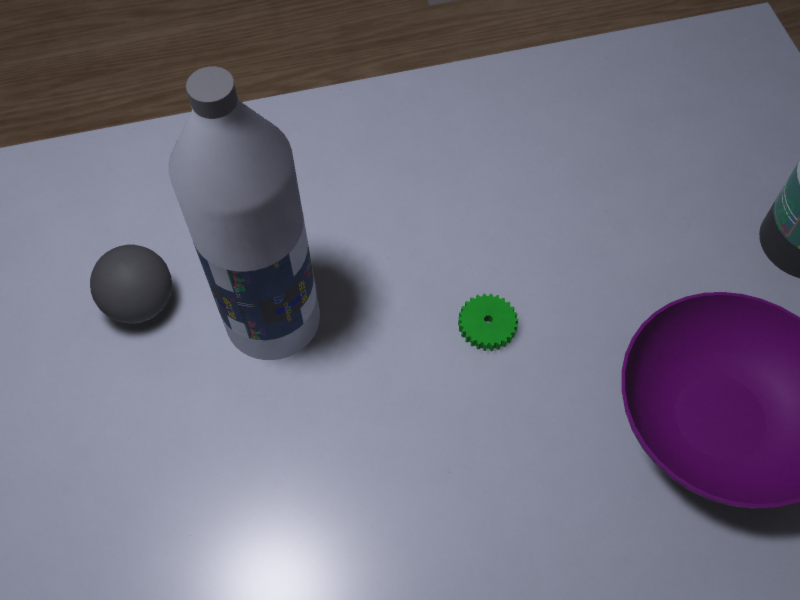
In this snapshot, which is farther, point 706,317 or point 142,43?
point 142,43

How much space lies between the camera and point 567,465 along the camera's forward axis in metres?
0.775

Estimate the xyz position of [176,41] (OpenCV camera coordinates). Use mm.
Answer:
(-473, -547, 1927)

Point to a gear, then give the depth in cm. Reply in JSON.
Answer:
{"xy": [483, 329], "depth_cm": 82.7}

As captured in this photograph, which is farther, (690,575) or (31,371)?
(31,371)

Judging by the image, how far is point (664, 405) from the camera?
0.795 metres

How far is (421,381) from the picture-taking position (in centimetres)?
81.4

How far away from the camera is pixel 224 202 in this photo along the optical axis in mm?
619

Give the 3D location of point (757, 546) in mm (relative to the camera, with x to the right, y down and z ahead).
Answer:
(291, 200, 740)

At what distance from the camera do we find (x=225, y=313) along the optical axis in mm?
771

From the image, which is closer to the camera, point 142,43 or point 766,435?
point 766,435

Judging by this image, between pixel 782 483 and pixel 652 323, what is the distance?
16.6 centimetres

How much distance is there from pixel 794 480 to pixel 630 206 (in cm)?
30.5

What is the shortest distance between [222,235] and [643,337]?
0.373 metres

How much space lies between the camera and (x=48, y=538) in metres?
0.747

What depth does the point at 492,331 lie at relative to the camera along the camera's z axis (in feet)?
2.708

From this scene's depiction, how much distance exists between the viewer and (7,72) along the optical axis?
6.189 ft

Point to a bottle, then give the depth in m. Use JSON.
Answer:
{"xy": [245, 219], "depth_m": 0.633}

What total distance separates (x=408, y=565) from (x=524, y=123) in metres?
0.476
